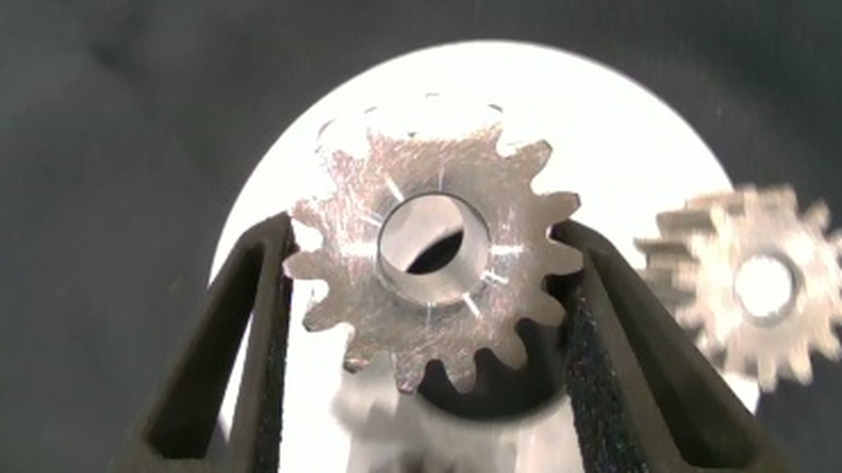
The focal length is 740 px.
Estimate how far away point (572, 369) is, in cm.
10.8
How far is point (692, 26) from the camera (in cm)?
18.8
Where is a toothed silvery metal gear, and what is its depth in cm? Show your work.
Position in the image: (431, 176)
Edge pixels: (433, 98), (433, 360)
Apparent size = 360 - 98 = 262 px
True size: about 3.7 cm
Depth = focal length * true size / apparent size = 740 * 3.7 / 262 = 10.5 cm
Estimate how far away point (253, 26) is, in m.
0.183
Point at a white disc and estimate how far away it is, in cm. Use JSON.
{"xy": [633, 160], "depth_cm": 17.9}
